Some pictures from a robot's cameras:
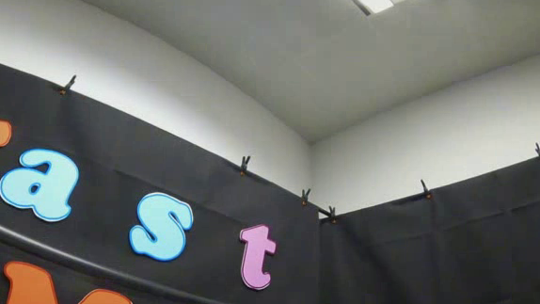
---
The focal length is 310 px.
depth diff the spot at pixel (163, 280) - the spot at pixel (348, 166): -1.5 m
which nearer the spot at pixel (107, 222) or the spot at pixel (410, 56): the spot at pixel (107, 222)
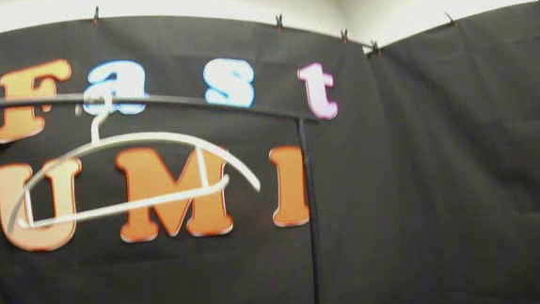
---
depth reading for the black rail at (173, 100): 0.5 m
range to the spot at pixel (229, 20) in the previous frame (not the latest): 1.9 m
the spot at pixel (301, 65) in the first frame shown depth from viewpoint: 2.2 m
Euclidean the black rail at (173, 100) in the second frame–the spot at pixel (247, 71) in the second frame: 0.8 m
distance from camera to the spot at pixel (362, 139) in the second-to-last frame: 2.3 m
